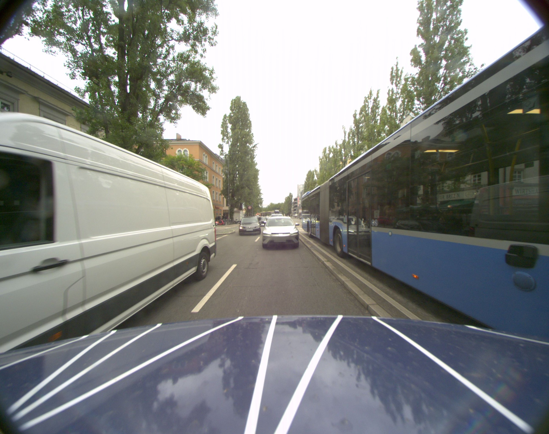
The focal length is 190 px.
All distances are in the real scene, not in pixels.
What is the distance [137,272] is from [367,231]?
13.8ft

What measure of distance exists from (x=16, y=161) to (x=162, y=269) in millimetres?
2085

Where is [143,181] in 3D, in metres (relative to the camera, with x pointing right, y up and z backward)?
(-2.02, 0.58, -2.96)

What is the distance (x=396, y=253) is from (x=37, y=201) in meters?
4.30

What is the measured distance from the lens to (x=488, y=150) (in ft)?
11.1

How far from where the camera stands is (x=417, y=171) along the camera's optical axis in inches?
195

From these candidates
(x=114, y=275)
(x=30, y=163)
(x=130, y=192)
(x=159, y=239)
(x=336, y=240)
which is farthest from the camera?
(x=336, y=240)

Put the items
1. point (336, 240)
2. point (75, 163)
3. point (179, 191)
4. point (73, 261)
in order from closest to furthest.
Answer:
point (73, 261) < point (75, 163) < point (179, 191) < point (336, 240)

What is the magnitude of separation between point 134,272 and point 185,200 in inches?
81.0

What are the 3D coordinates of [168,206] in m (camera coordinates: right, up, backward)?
(-1.96, 0.24, -3.54)

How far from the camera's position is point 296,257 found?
25.0 feet

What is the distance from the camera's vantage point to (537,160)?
9.76 ft

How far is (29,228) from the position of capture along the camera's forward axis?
1692 millimetres

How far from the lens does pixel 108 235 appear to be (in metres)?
2.23

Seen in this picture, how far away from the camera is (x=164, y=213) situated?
340 cm

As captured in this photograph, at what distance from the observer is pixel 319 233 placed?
916 centimetres

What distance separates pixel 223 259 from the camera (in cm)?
766

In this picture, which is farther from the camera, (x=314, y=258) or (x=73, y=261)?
(x=314, y=258)

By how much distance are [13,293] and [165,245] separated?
6.16 feet

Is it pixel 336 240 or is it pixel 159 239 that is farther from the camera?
pixel 336 240

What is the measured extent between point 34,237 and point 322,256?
7023mm

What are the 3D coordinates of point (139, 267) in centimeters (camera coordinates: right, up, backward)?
(-185, -66, -263)

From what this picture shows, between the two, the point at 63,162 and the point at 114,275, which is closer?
the point at 63,162
